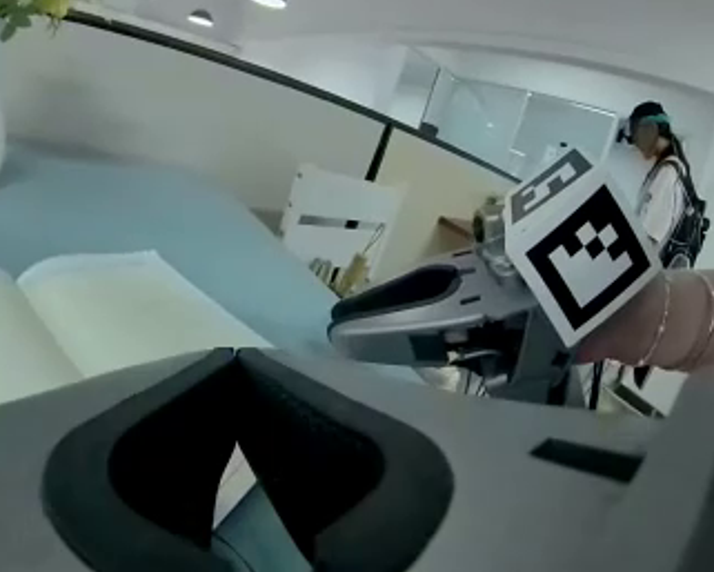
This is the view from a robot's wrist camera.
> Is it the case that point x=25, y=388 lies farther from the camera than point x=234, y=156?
no
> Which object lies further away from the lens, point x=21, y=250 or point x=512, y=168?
point x=512, y=168
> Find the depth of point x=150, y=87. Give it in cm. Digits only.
47.1
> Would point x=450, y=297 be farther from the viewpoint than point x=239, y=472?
yes
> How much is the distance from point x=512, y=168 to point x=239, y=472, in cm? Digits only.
523.9
